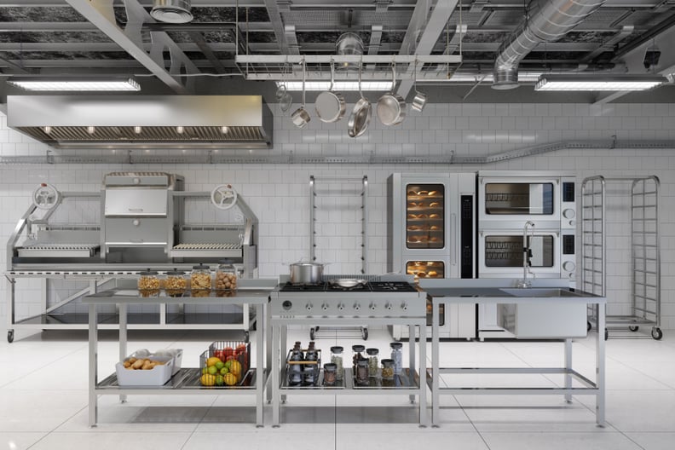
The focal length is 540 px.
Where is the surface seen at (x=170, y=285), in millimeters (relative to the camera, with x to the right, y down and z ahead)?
(-1208, 440, 3924)

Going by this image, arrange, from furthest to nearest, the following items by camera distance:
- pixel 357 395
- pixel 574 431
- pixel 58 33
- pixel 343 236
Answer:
pixel 343 236 → pixel 58 33 → pixel 357 395 → pixel 574 431

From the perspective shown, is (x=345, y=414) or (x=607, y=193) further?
(x=607, y=193)

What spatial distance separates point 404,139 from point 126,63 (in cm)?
361

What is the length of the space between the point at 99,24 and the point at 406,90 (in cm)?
320

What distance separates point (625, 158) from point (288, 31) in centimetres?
487

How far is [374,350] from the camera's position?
3852mm

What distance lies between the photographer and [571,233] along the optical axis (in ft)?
21.6

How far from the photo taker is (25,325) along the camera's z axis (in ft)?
20.4

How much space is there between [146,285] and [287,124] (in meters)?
3.83

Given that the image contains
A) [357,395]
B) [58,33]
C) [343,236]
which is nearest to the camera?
[357,395]

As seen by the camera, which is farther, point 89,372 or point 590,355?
point 590,355

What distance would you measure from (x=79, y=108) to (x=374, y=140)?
361 cm

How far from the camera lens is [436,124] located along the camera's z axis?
7.25 meters

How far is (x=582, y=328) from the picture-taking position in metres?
3.68

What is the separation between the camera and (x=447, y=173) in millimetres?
6535

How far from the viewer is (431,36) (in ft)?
14.9

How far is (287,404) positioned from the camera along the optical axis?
4137 mm

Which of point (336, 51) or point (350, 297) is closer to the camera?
point (350, 297)

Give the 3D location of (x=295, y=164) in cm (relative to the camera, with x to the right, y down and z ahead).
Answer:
(-56, -81, 719)

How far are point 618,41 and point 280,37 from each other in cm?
367

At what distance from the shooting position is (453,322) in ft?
21.3

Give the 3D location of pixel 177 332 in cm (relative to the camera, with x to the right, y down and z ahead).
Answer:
(-201, 136, 685)
